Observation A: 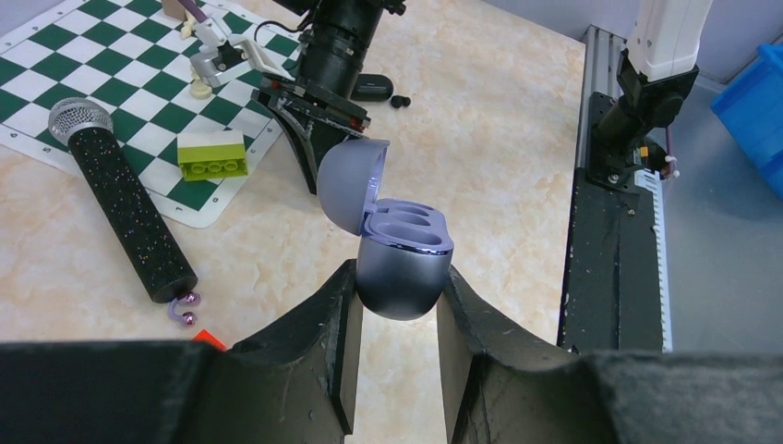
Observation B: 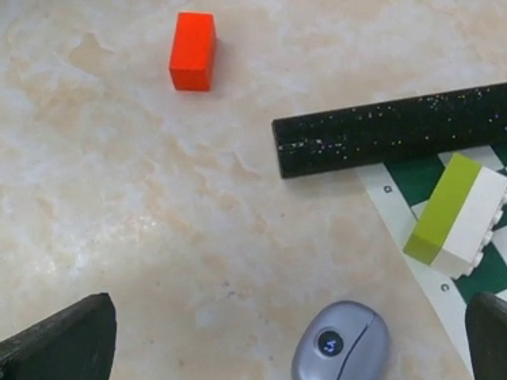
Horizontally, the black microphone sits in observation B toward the right.
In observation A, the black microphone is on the left.
